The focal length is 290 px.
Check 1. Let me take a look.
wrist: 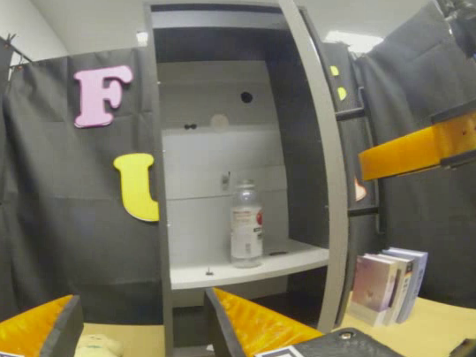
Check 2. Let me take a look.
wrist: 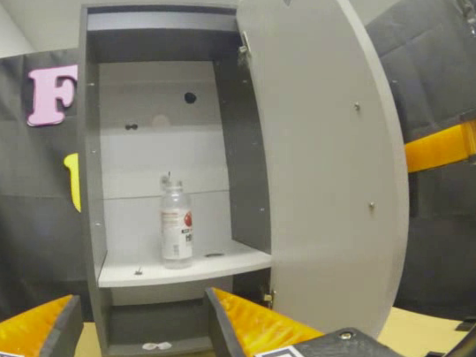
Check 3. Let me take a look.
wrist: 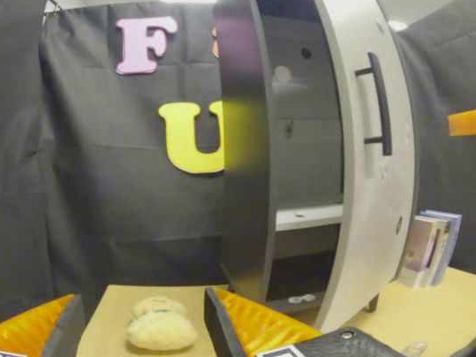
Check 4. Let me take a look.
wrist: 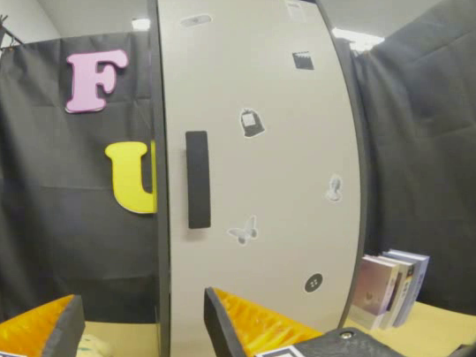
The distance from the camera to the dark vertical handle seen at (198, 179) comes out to 16.3 inches.
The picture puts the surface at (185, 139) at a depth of 16.6 inches.
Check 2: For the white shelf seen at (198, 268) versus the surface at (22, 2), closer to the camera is the white shelf seen at (198, 268).
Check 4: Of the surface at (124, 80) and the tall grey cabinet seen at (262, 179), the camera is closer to the tall grey cabinet seen at (262, 179).
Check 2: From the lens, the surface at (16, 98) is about 36.9 inches away.
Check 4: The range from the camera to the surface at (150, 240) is 38.0 inches.
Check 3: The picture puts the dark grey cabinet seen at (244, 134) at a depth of 24.0 inches.
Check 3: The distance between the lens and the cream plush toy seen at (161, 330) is 19.2 inches.
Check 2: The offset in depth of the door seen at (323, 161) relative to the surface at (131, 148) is -12.7 inches.
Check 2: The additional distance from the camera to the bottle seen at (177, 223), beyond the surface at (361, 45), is 9.9 inches.
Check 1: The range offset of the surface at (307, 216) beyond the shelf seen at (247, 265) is 6.0 inches.
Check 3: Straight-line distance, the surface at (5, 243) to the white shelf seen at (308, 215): 33.3 inches.
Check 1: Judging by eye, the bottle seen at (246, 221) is 22.8 inches from the camera.
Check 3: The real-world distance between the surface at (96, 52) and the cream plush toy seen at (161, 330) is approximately 46.7 inches.
